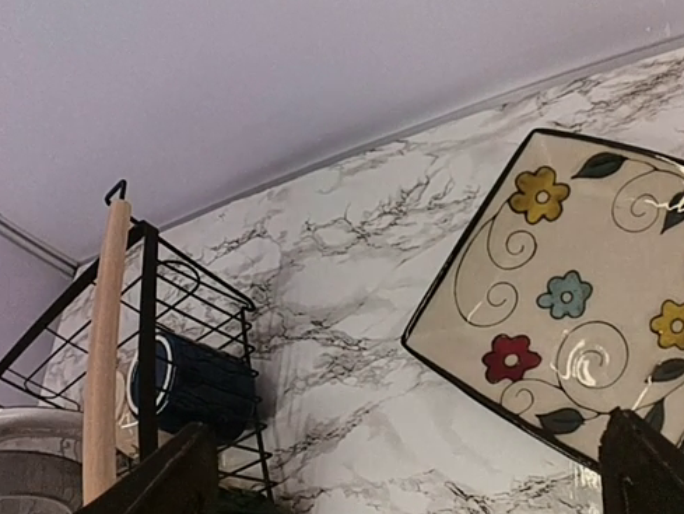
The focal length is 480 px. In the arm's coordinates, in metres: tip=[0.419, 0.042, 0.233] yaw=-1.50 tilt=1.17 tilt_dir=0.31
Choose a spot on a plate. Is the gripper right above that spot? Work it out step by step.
Plate: at (590, 294)
Spot straight below the gripper: (579, 485)
Error right in the picture ≈ 0.029 m
Error up in the picture ≈ 0.122 m
Picture right, in the arm's axes = (cos(yaw), sin(yaw)) = (cos(-1.50), sin(-1.50)) = (0.071, -0.997)
Picture up, in the arm's axes = (-sin(yaw), cos(yaw)) = (0.997, 0.071)
Move = error right × picture right + error up × picture up = 0.029 × (0.071, -0.997) + 0.122 × (0.997, 0.071) = (0.124, -0.020) m
New position = tip + move = (0.419, 0.042) + (0.124, -0.020) = (0.543, 0.022) m
Distance to move = √(0.124² + (-0.020)²) = 0.126 m
Lined up (within 0.02 m)? 0.126 ≥ 0.02, so no
